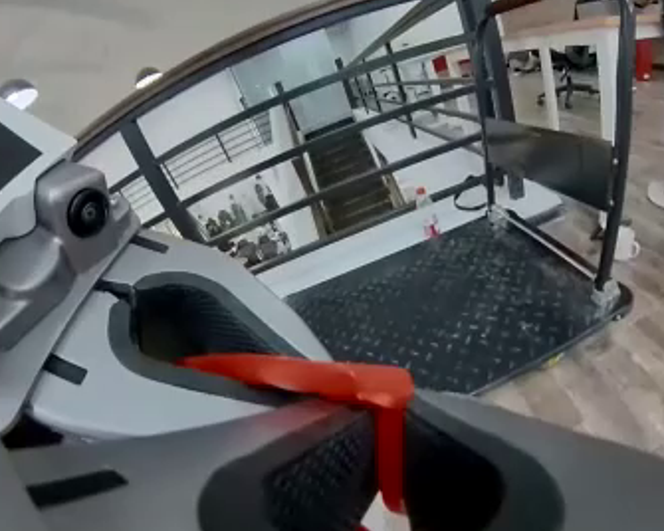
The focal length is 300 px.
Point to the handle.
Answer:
(343,383)

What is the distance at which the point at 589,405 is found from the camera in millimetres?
509

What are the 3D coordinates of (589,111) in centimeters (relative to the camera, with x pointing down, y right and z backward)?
(-133.8, 219.1, -180.0)

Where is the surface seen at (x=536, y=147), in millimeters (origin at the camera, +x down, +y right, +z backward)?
(-270, 460, -551)

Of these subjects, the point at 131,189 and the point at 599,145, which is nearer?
the point at 599,145

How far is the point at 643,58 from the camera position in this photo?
1.89 m

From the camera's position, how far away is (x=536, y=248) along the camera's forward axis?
2.416 feet

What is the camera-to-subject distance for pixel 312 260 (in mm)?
1235

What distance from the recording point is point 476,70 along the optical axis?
0.70m

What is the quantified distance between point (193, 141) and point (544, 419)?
1313 millimetres

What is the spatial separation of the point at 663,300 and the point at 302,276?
1230mm

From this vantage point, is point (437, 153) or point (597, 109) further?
point (597, 109)

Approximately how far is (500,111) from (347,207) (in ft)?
15.68

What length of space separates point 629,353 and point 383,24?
6701 mm

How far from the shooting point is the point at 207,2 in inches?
179.08

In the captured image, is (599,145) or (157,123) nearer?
(599,145)

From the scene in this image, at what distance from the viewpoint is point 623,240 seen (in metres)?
0.69

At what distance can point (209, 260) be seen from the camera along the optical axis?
0.14 metres
